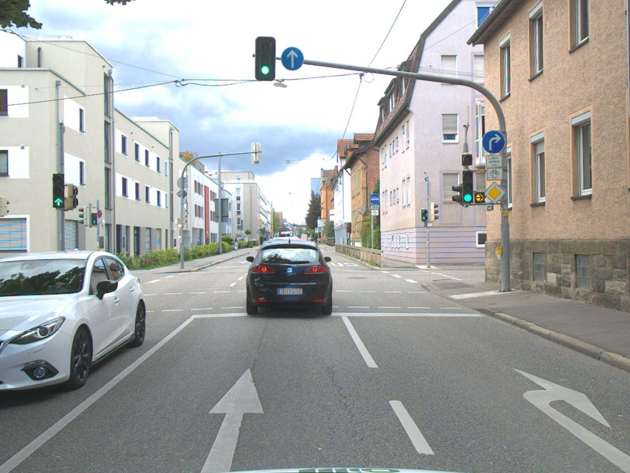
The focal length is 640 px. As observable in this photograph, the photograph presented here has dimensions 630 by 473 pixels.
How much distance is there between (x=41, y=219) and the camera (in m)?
31.3

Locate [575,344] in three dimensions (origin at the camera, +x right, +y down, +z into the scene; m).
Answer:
(3.72, 1.46, 9.06)

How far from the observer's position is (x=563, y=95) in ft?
46.0

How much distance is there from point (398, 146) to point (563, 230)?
23.6 m

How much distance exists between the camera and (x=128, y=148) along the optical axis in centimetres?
4587

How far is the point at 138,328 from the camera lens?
9348 mm

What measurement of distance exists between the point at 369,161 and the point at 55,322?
168ft

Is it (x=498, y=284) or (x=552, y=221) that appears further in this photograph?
(x=498, y=284)

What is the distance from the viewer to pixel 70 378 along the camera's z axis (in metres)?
6.91

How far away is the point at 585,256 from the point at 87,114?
3104cm

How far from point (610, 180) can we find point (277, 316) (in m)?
6.81

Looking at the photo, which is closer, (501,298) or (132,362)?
(132,362)

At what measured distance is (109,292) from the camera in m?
8.10

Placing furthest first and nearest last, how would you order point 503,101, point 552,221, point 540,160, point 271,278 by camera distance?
1. point 503,101
2. point 540,160
3. point 552,221
4. point 271,278

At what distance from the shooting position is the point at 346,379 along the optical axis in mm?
6981

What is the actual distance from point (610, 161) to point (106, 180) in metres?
35.5

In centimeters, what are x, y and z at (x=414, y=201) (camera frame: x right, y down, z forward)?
(502, -171, 3223)

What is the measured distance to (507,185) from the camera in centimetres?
1834

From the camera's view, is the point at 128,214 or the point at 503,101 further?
the point at 128,214

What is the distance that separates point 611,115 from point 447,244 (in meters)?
20.1

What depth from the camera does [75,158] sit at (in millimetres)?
34818

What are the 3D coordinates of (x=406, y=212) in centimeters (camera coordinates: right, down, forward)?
(497, -126, 3470)

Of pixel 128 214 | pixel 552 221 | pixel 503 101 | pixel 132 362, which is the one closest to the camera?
pixel 132 362
